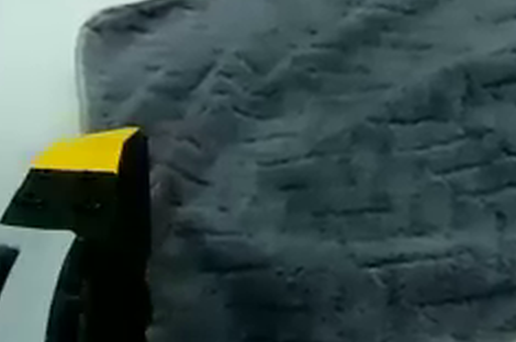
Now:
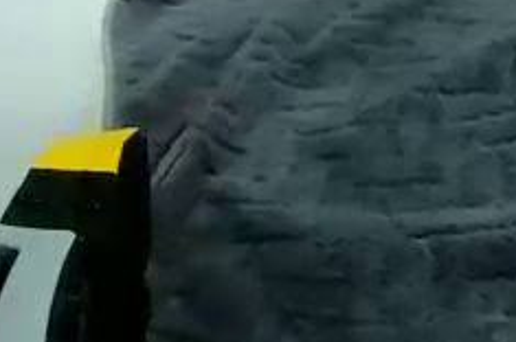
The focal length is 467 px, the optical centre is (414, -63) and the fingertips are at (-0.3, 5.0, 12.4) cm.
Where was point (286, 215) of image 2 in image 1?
[249, 245]
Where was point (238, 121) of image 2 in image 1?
[201, 154]
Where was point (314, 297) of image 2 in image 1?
[275, 323]
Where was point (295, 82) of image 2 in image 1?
[255, 113]
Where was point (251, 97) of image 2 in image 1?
[214, 129]
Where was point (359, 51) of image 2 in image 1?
[314, 80]
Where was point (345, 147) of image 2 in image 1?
[303, 178]
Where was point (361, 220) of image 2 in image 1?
[318, 249]
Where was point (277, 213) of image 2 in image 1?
[241, 243]
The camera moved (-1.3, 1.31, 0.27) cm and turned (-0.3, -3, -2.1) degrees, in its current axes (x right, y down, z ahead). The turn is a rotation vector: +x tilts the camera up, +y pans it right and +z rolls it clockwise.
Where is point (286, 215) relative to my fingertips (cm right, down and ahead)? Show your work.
In image 1: (249, 245)
Lens distortion: too large to triangulate
Depth ≈ 13.4 cm
Right of the camera ≈ -4.3 cm
Down from the camera ≈ 9.5 cm
Offset = (right, down, depth) - fingertips = (-4.3, 9.5, 13.4) - (-0.3, 5.0, 12.4) = (-4.0, 4.5, 1.0) cm
Would closing now pinch that exact spot? no
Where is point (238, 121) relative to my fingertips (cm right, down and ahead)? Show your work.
In image 1: (201, 154)
Lens distortion: too large to triangulate
Depth ≈ 18.1 cm
Right of the camera ≈ -7.6 cm
Down from the camera ≈ 8.0 cm
Offset = (right, down, depth) - fingertips = (-7.6, 8.0, 18.1) - (-0.3, 5.0, 12.4) = (-7.3, 3.0, 5.7) cm
Would closing now pinch that exact spot? no
